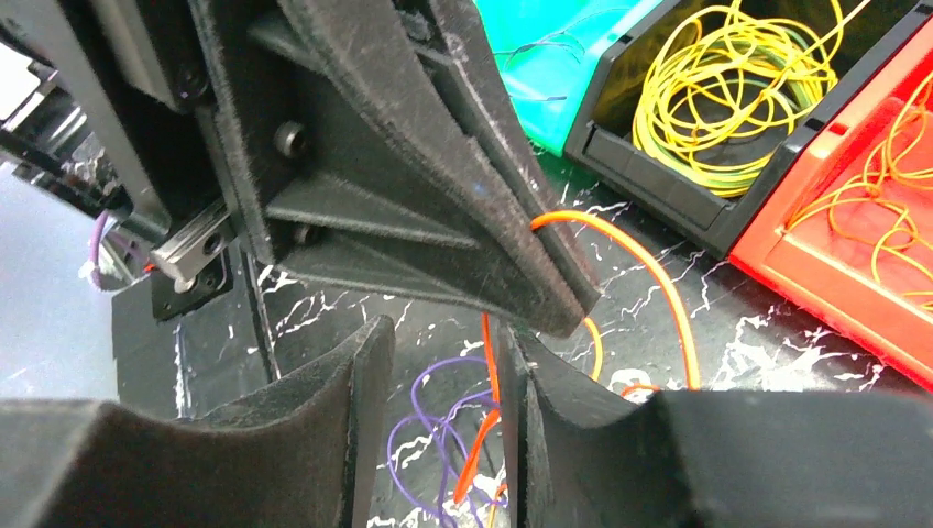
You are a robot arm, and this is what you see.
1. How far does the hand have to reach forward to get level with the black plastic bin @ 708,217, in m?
roughly 0.105 meters
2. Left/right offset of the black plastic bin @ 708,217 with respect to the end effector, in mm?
right: 141 millimeters
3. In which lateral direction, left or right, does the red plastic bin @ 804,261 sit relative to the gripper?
right
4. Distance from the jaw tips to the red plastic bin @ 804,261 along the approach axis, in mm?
roughly 66 millimeters
